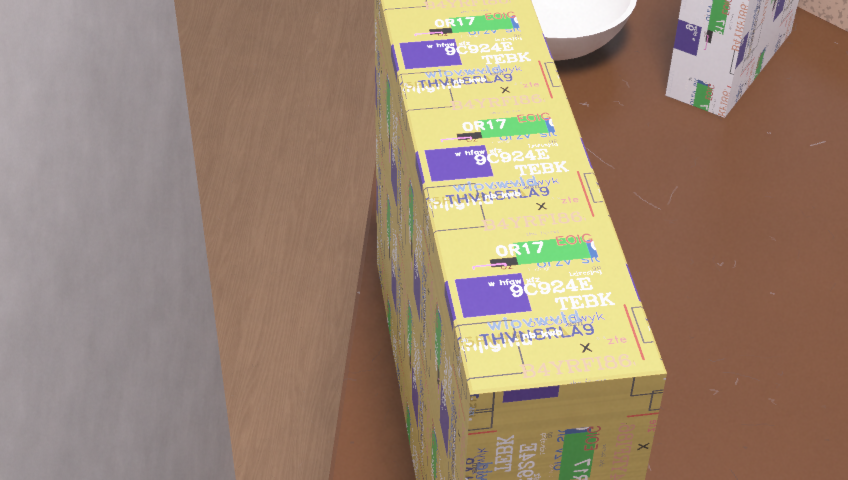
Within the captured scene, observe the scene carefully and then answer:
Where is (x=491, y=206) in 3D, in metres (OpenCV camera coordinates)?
(0.021, -0.010, 0.436)

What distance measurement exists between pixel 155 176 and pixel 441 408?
2.197ft

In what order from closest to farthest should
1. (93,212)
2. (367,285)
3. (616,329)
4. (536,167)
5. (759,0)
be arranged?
(616,329) < (536,167) < (367,285) < (759,0) < (93,212)

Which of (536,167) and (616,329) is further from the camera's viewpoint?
(536,167)

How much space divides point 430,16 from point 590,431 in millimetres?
180

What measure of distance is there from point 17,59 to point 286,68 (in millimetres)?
1432

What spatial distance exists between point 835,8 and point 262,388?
1.064 metres

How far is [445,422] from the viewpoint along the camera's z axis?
44.3 cm

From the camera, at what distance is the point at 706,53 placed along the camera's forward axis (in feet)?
2.316

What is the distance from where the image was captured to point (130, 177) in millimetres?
1000

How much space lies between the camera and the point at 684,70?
0.720 metres

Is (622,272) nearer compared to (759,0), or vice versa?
(622,272)

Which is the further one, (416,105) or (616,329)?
(416,105)

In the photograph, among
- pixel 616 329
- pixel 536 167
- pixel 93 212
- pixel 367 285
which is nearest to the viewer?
pixel 616 329

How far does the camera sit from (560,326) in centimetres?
40.0

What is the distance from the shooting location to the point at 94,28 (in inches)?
34.94

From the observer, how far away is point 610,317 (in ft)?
1.320

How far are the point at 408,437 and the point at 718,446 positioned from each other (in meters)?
0.127

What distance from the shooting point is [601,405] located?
15.51 inches

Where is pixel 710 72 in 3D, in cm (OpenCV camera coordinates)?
(14.6, -8.5, 71.2)

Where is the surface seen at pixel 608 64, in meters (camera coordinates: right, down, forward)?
(0.100, -0.095, 0.757)

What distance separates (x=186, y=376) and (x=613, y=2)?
2.032 feet

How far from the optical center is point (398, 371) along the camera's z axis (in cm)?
58.6
